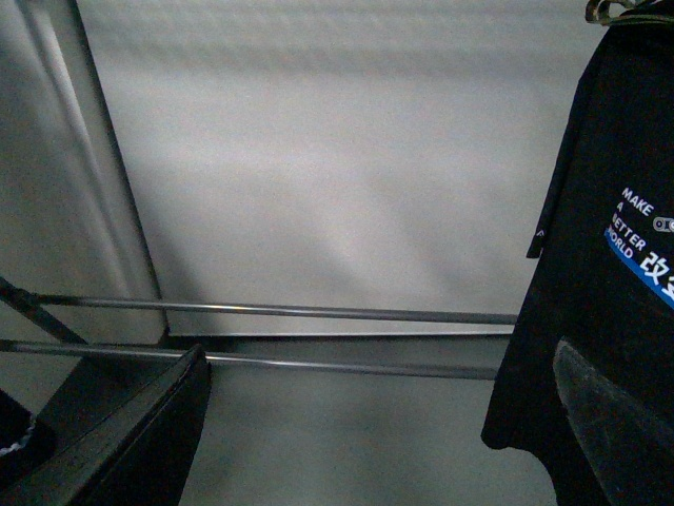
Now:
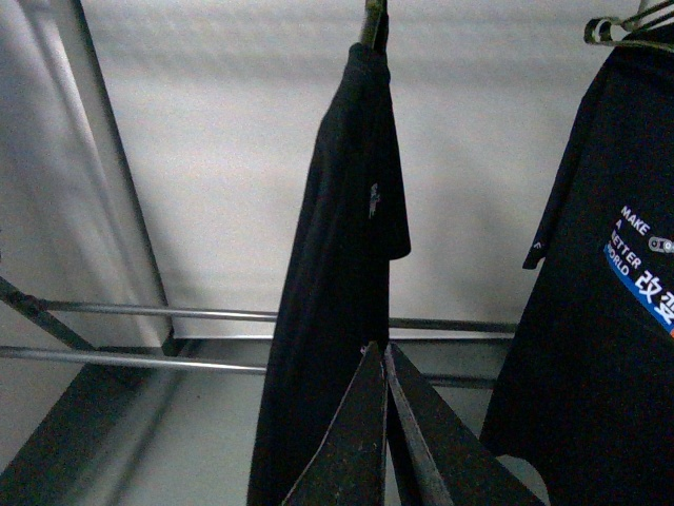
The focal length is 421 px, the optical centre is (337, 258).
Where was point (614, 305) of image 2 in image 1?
[617, 288]
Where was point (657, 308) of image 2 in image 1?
[665, 289]
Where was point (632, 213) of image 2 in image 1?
[634, 194]
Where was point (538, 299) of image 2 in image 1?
[540, 286]
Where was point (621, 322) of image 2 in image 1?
[625, 304]
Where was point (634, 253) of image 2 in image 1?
[638, 235]
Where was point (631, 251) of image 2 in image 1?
[634, 233]
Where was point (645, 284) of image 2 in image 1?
[650, 265]
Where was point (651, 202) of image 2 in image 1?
[655, 182]
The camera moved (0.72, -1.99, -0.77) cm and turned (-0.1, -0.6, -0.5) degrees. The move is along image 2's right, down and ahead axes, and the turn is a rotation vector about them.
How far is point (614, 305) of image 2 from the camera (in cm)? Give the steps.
In image 1: (617, 288)
Lens distortion: small
Without the rotation = (617, 288) rotated by (0.1, 0.6, 0.5) degrees = (623, 290)
Disparity in y = 290 - 305 = -15 px
Pixels from centre = 290 - 258 = 32 px
Depth = (focal length * move down - pixels from centre * move ahead) / disparity = (421 * (-1.99) - 32 * (-0.77)) / (-15) = (-837.79 - (-24.64)) / (-15) = -813.15 / (-15) = 54.2 cm
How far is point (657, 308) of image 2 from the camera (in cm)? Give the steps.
In image 1: (665, 289)
Lens distortion: small
Without the rotation = (665, 289) rotated by (0.1, 0.6, 0.5) degrees = (672, 291)
Disparity in y = 291 - 308 = -17 px
Pixels from centre = 291 - 258 = 33 px
Depth = (focal length * move down - pixels from centre * move ahead) / disparity = (421 * (-1.99) - 33 * (-0.77)) / (-17) = (-837.79 - (-25.41)) / (-17) = -812.38 / (-17) = 47.8 cm
